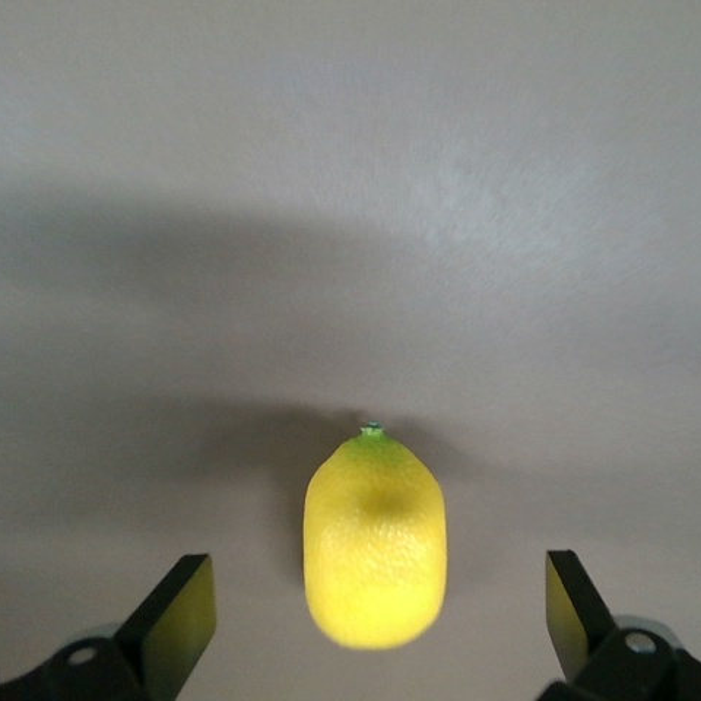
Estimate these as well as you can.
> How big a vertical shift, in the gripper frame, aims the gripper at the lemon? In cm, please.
up: 0.3 centimeters
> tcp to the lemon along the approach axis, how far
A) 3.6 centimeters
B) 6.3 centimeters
A) 3.6 centimeters
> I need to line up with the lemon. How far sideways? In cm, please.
left: 0.4 centimeters
